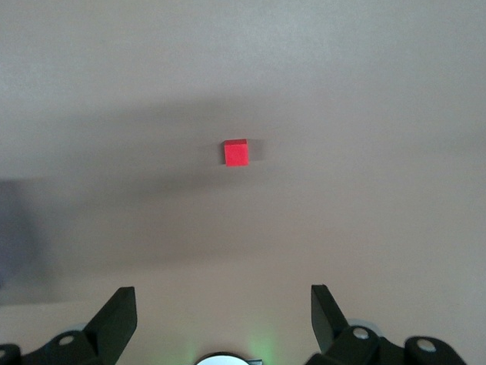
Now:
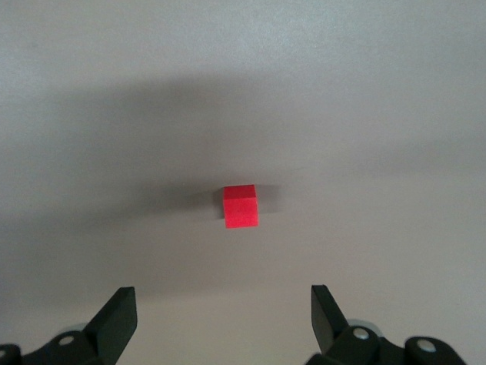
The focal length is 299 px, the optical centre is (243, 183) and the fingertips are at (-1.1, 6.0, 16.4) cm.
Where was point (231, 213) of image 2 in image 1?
[229, 155]
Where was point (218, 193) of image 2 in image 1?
[220, 145]
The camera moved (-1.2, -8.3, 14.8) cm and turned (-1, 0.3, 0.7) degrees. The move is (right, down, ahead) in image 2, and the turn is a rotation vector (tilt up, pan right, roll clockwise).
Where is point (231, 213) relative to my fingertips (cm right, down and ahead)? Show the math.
In image 1: (229, 155)
Lens distortion: small
Without the rotation = (229, 155) rotated by (1, -0.3, -0.7) degrees = (227, 150)
Shift in y = 150 - 213 = -63 px
Pixels from centre = 150 - 183 = -33 px
Depth = (focal length * move down - pixels from centre * move ahead) / shift = (299 * (-8.3) - (-33) * 14.8) / (-63) = (-2481.7 - (-488.4)) / (-63) = -1993.3 / (-63) = 31.6 cm
Right of the camera = (x - centre x) * depth / focal length = (231 - 243) * 31.6 / 299 = -1.3 cm
Down from the camera = (y - centre y) * depth / focal length = (213 - 183) * 31.6 / 299 = 3.2 cm
Offset = (right, down, depth) - fingertips = (-1.3, 3.2, 31.6) - (-1.1, 6.0, 16.4) = (-0.2, -2.8, 15.2) cm
If I closed now, would that point be between the fingertips? no
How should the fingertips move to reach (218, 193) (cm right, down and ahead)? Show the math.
In image 1: (220, 145)
Lens distortion: small
Without the rotation = (220, 145) rotated by (1, -0.3, -0.7) degrees = (218, 140)
Shift in y = 140 - 193 = -53 px
Pixels from centre = 140 - 183 = -43 px
Depth = (focal length * move down - pixels from centre * move ahead) / shift = (299 * (-8.3) - (-43) * 14.8) / (-53) = (-2481.7 - (-636.4)) / (-53) = -1845.3 / (-53) = 34.8 cm
Right of the camera = (x - centre x) * depth / focal length = (218 - 243) * 34.8 / 299 = -2.9 cm
Down from the camera = (y - centre y) * depth / focal length = (193 - 183) * 34.8 / 299 = 1.2 cm
Offset = (right, down, depth) - fingertips = (-2.9, 1.2, 34.8) - (-1.1, 6.0, 16.4) = (-1.8, -4.8, 18.4) cm
If I closed now, would that point be between the fingertips? no
